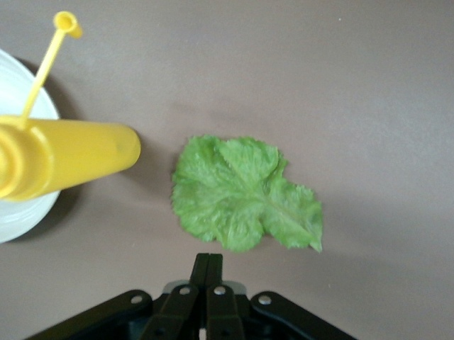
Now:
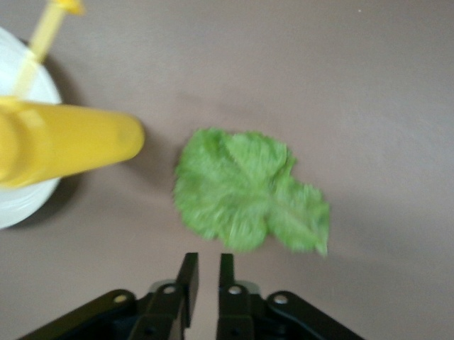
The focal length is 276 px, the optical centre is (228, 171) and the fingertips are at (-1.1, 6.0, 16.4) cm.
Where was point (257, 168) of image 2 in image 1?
[251, 171]
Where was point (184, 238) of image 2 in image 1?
[183, 242]
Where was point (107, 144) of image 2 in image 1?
[106, 155]
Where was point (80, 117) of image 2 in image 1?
[80, 131]
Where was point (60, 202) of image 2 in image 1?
[61, 213]
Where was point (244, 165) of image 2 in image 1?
[238, 169]
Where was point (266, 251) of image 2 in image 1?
[263, 250]
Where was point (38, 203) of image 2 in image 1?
[40, 215]
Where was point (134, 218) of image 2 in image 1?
[133, 226]
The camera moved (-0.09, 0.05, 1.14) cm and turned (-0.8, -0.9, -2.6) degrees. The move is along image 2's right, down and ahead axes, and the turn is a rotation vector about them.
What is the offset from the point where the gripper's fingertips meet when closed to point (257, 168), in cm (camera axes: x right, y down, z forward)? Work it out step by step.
Match in image 1: (251, 171)
Lens distortion: small
With the camera's turn undone = (251, 171) rotated by (0.8, 0.9, 2.6) degrees = (255, 168)
Parallax in x = 255 - 257 = -2 px, too small to triangulate
Depth ≈ 26.2 cm
Right of the camera = (x - centre x) · depth / focal length = (257 - 228) · 26.2 / 276 = 2.8 cm
Down from the camera = (y - centre y) · depth / focal length = (168 - 171) · 26.2 / 276 = -0.3 cm
Offset = (right, down, depth) - fingertips = (2.8, -0.3, 26.2) - (-1.1, 6.0, 16.4) = (3.9, -6.3, 9.8) cm
Between the fingers? no
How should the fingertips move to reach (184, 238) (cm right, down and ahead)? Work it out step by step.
Match in image 1: (183, 242)
Lens distortion: small
With the camera's turn undone = (183, 242) rotated by (0.8, 0.9, 2.6) degrees = (185, 236)
Parallax in y = 236 - 238 = -2 px, too small to triangulate
Depth ≈ 29.1 cm
Right of the camera = (x - centre x) · depth / focal length = (184 - 228) · 29.1 / 276 = -4.6 cm
Down from the camera = (y - centre y) · depth / focal length = (238 - 171) · 29.1 / 276 = 7.1 cm
Offset = (right, down, depth) - fingertips = (-4.6, 7.1, 29.1) - (-1.1, 6.0, 16.4) = (-3.5, 1.1, 12.7) cm
Between the fingers? no
